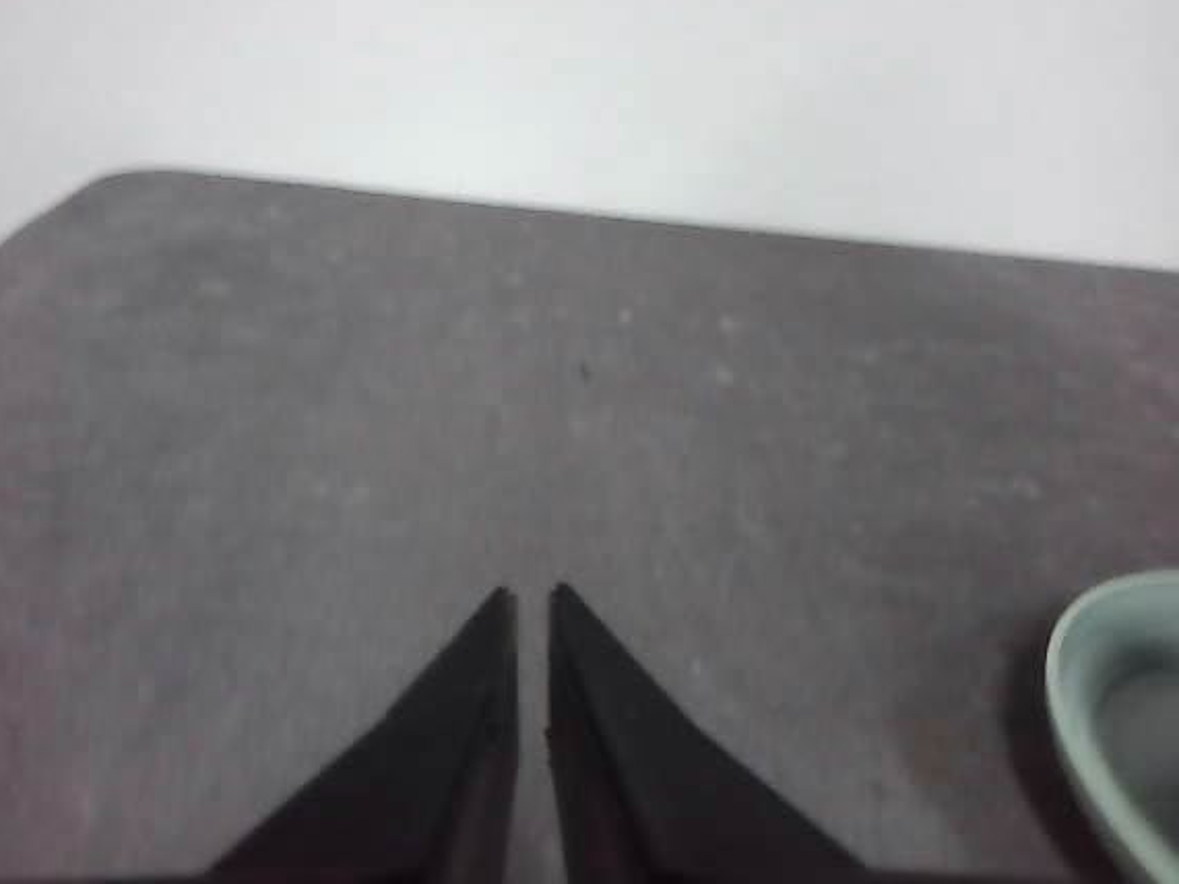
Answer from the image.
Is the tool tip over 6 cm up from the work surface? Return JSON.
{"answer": true}

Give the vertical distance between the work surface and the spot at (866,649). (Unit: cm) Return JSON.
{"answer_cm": 0.0}

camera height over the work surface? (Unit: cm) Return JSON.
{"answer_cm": 22.3}

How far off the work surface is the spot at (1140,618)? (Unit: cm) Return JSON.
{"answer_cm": 1.8}

